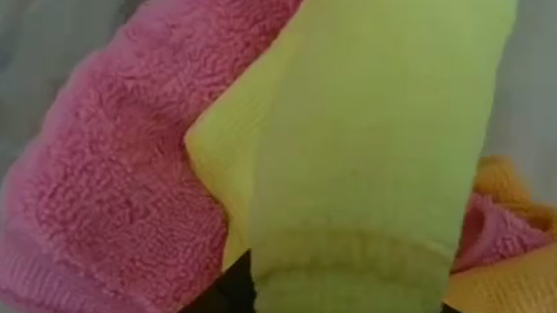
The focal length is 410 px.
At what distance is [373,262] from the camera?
0.06 meters

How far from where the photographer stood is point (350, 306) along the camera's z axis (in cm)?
6.1

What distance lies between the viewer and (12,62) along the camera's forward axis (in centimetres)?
12.8

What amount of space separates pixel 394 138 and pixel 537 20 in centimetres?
14.1

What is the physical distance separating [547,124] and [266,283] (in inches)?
6.81

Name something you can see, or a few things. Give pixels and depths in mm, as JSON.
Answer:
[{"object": "yellow towel", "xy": [382, 144], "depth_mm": 68}]

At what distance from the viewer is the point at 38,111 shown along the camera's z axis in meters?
0.13

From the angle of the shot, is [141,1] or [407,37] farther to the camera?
[141,1]

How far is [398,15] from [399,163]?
0.087 ft

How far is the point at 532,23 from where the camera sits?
16.9cm

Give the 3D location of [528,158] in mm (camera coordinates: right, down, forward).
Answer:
(113, 1, 188)

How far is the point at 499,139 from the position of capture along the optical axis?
0.593ft

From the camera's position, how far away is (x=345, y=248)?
0.208ft

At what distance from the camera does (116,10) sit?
0.431 ft

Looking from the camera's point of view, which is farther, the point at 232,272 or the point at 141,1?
the point at 141,1

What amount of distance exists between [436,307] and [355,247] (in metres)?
0.02

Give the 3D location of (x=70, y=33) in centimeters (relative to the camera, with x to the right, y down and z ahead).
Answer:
(-6.5, -3.8, 13.0)
